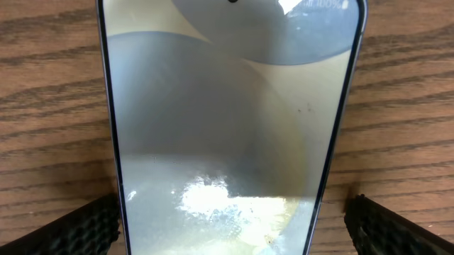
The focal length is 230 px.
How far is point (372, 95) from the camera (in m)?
0.081
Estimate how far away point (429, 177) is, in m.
0.093
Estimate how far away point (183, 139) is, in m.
0.078
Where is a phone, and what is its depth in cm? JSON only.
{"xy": [229, 69], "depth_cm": 7.1}
